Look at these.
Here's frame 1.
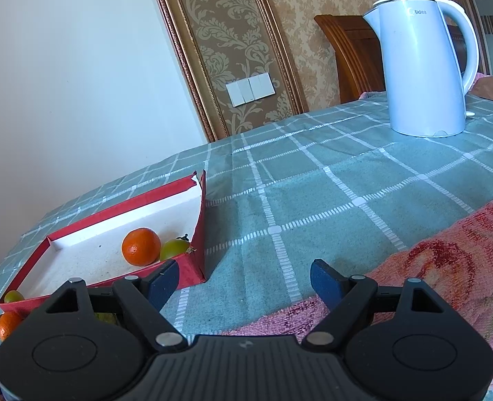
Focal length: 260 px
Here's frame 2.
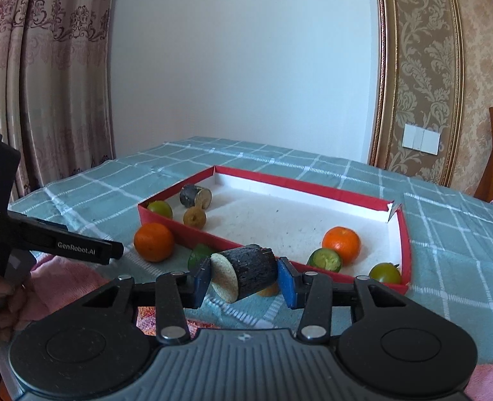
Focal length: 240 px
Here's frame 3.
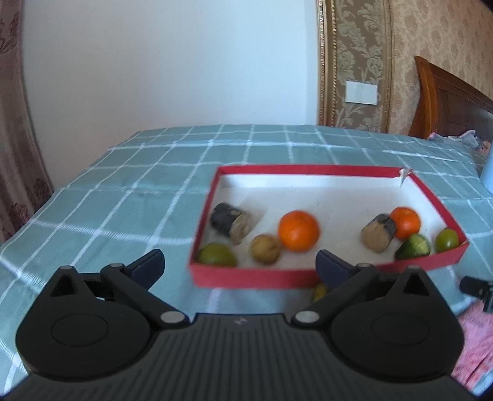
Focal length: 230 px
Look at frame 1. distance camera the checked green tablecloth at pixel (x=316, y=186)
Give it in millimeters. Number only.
291

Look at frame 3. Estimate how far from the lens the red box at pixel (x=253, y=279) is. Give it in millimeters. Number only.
177

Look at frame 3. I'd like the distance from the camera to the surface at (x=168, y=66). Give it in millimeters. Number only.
697

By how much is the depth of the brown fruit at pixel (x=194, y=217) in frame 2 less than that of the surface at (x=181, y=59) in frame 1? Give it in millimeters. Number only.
466

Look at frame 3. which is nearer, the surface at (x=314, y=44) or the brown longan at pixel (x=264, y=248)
brown longan at pixel (x=264, y=248)

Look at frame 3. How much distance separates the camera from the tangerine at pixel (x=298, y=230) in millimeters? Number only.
205

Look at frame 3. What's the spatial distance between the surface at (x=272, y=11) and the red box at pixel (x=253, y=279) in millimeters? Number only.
889

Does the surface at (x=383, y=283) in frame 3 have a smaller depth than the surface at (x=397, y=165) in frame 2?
Yes

